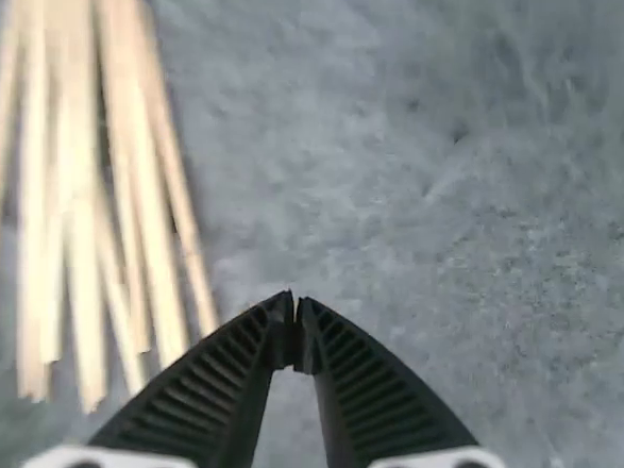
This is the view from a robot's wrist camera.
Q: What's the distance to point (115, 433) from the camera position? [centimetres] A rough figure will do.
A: It's about 8 cm away.
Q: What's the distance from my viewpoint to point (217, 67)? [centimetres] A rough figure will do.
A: It's 21 cm away.
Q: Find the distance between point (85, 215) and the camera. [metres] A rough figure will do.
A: It's 0.22 m away.
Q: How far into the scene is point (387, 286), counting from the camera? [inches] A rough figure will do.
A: Somewhere near 9 in.
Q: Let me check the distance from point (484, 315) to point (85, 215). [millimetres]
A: They're about 188 mm apart.
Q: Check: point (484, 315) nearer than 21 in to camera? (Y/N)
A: Y.
